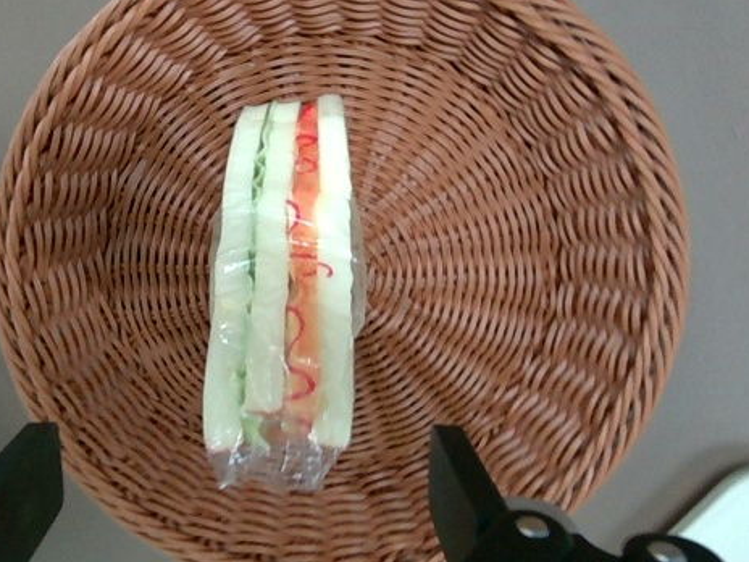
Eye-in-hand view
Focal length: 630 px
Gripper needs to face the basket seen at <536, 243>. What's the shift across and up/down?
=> right by 0.126 m; up by 0.026 m
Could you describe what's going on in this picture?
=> A round, brown woven basket sits on a grey surface, seen from above, with a sandwich in clear plastic wrapping inside it. Dark gripper fingers reach in at the bottom of the view, and part of a white object shows at the lower right.
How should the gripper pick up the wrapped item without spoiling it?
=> Close gently on its two long sides and lift slowly, so the soft layers aren't squashed and the wrapping doesn't tear.
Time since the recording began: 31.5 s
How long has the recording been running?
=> 31.5 seconds
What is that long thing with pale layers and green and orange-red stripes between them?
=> It's a sandwich, or a model of one, in clear plastic wrapping.
